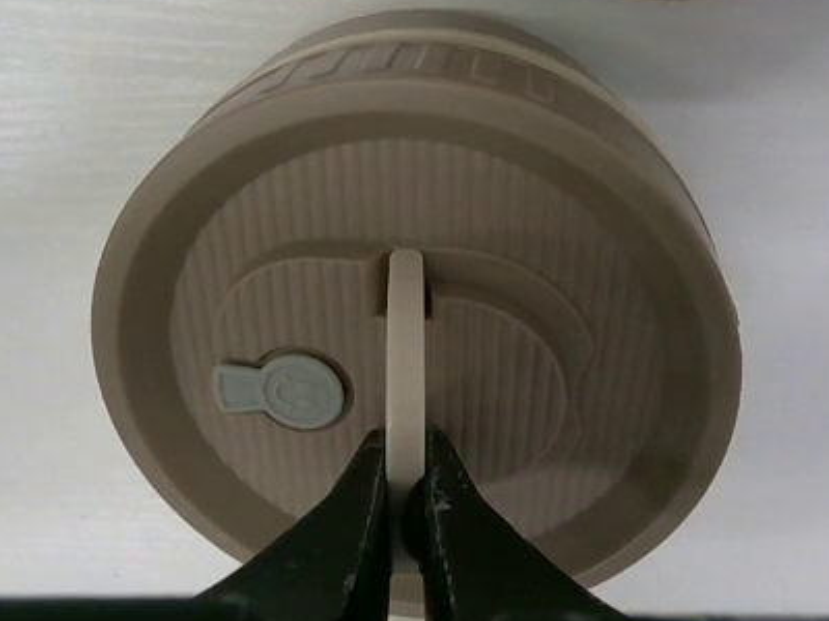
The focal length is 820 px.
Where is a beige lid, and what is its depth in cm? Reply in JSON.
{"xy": [440, 135], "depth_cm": 11.6}
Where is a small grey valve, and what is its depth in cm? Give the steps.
Location: (293, 390)
Endpoints: (214, 392), (342, 392)
Span in the image = 342 - 214 = 128 px
Physical span: about 2.4 cm
Depth = focal length * physical span / span in the image = 820 * 2.4 / 128 = 15.4 cm
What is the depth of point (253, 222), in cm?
12.8
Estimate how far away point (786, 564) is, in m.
0.261
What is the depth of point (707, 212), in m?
0.200
